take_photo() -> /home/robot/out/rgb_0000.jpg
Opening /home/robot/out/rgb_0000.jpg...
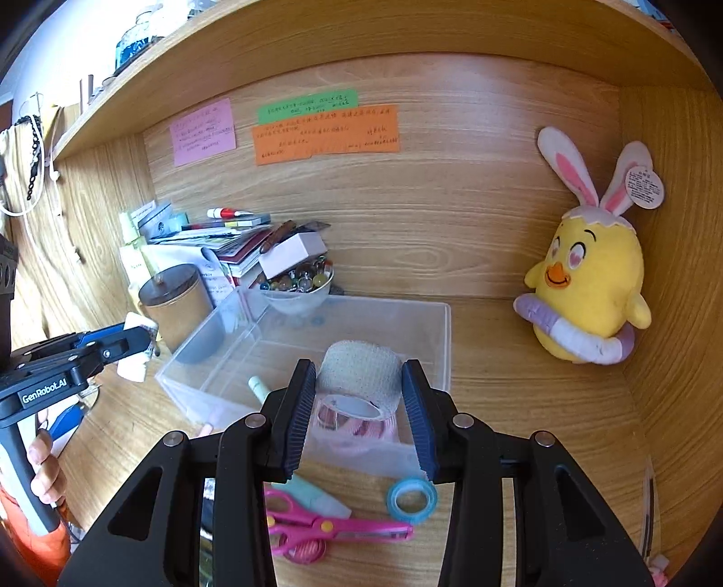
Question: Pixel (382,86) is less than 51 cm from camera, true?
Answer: Yes.

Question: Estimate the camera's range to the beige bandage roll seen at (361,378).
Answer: 11.0 cm.

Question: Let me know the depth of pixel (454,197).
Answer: 32.6 cm.

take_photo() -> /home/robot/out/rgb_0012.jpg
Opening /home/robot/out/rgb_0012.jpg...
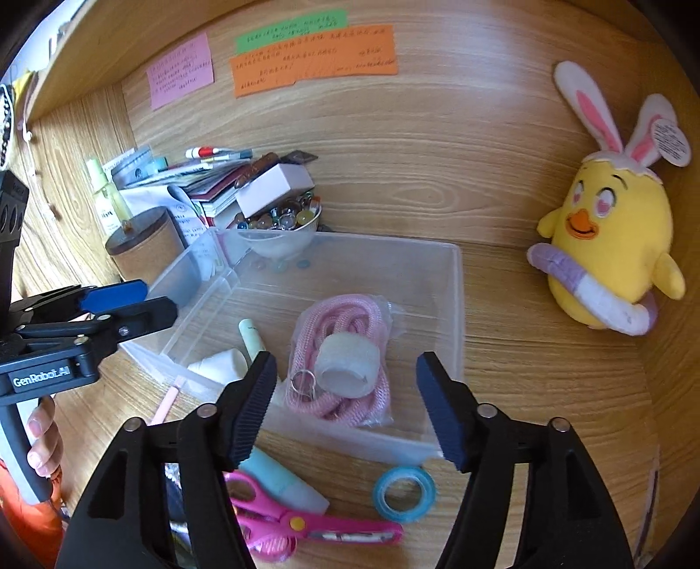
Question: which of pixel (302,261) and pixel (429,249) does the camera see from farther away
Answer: Pixel (302,261).

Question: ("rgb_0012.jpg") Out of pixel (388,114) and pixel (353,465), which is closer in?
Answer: Pixel (353,465).

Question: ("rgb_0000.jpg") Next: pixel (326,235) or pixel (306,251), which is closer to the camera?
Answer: Pixel (306,251).

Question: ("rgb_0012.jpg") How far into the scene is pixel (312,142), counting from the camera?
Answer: 29.8 cm.

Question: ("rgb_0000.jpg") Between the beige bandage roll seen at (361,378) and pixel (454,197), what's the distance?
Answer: 29.8 cm.

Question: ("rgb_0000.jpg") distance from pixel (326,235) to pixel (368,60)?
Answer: 25.7 cm.

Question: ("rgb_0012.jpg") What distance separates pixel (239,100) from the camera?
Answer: 27.2 cm.

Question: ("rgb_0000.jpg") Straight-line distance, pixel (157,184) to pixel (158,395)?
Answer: 39.4 cm.

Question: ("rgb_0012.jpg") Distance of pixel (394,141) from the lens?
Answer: 27.2 cm.

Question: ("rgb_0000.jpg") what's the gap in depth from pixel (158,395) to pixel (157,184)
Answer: 12.6 cm.

